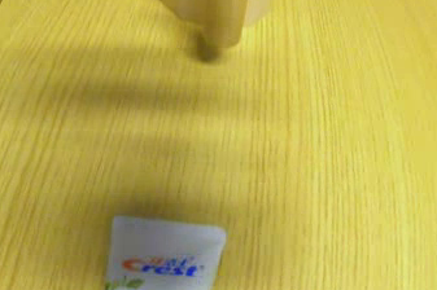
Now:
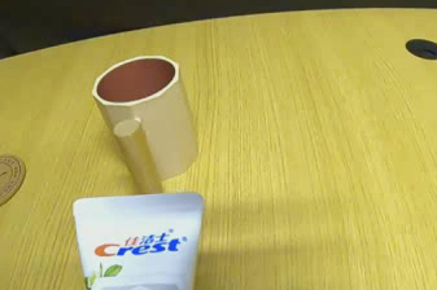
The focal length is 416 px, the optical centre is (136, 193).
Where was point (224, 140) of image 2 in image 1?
[302, 3]
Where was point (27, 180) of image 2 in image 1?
[5, 5]
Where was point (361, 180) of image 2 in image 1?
out of view
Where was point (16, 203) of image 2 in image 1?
out of view
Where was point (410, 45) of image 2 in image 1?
out of view
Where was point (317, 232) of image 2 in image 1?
[435, 145]
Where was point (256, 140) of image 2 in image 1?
[342, 14]
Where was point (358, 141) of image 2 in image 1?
out of view
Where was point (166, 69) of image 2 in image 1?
out of view
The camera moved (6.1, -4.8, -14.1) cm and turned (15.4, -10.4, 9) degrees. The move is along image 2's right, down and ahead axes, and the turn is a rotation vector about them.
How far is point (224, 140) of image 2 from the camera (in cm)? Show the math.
Same point in image 1: (302, 3)
Lens distortion: too large to triangulate
Depth ≈ 41.4 cm
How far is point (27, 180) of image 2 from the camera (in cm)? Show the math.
Same point in image 1: (5, 5)
Lens distortion: too large to triangulate
Depth ≈ 45.6 cm
